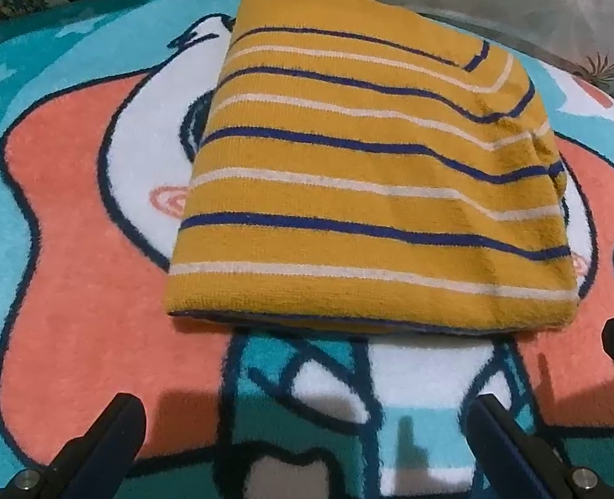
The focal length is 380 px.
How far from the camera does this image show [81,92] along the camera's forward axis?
0.768 feet

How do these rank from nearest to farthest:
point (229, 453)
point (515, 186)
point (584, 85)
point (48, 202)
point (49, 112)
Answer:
1. point (229, 453)
2. point (515, 186)
3. point (48, 202)
4. point (49, 112)
5. point (584, 85)

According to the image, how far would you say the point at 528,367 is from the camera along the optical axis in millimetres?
176

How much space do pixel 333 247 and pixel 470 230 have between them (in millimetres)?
62

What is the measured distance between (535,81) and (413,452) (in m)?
0.351

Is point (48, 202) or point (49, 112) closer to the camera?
point (48, 202)

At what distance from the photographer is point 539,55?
1.051 feet

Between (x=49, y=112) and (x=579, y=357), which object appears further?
(x=49, y=112)

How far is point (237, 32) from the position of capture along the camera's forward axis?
0.685ft

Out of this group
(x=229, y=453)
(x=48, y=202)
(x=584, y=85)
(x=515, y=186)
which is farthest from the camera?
(x=584, y=85)

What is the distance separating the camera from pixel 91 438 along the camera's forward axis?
0.074 meters

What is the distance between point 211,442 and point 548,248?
0.590ft

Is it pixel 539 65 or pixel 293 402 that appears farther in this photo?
pixel 539 65

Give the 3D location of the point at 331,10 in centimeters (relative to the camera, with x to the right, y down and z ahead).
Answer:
(1.6, -15.6, 21.1)

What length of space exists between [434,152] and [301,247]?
80 mm

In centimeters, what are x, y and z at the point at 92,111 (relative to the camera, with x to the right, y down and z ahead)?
(-15.1, -10.1, 22.5)

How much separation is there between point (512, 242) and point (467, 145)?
54mm

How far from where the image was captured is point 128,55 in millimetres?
256

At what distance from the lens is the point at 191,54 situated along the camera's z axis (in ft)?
0.825

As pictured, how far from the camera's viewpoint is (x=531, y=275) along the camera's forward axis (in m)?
0.151

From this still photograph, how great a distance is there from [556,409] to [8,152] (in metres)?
0.398

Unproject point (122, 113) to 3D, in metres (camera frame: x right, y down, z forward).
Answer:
(-0.125, -0.096, 0.225)

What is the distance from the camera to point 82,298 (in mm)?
168
